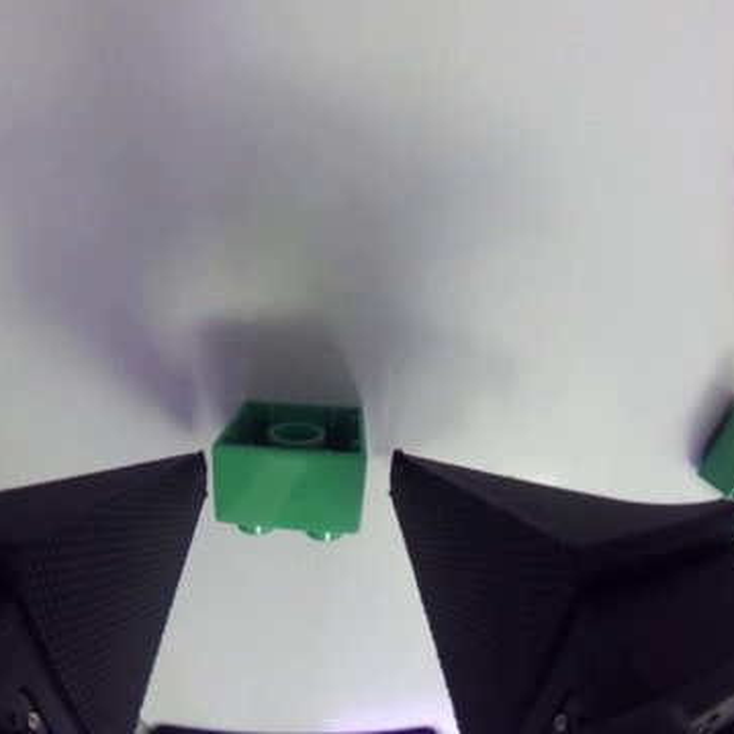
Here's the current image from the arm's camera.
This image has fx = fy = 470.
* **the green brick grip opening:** 3.1 centimetres
